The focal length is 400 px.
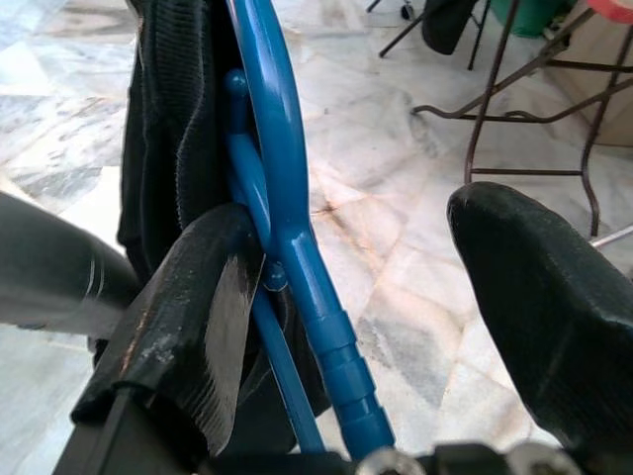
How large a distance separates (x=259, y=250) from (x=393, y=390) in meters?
0.904

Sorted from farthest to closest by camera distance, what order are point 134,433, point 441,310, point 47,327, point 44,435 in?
point 441,310
point 44,435
point 47,327
point 134,433

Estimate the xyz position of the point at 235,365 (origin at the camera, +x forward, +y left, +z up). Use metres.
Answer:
(0.073, 0.015, -0.024)

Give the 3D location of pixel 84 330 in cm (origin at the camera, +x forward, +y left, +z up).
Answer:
(37.6, 21.9, -9.1)

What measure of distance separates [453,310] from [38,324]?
36.90 inches

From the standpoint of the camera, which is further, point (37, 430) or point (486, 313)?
point (37, 430)

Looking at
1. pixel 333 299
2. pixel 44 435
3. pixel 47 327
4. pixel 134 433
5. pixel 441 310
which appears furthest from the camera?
pixel 441 310

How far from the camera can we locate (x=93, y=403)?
6.4 cm

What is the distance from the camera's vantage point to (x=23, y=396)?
0.808 m

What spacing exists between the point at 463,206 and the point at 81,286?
0.346 meters

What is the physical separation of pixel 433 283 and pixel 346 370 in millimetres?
1067

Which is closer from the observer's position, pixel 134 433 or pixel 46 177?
pixel 134 433

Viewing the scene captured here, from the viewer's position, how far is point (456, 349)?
98.6 cm

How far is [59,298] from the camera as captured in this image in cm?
32.8

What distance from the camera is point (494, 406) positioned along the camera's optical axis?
91.8 cm

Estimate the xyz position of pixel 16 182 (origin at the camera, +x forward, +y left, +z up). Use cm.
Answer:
(108.2, 81.6, 14.0)

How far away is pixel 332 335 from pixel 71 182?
1245 mm

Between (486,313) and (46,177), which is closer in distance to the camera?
(486,313)

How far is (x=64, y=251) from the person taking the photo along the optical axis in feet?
1.067

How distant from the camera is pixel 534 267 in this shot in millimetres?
68

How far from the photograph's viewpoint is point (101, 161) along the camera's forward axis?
3.828 ft

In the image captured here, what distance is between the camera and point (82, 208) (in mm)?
1062

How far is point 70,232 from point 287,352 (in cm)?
29.9
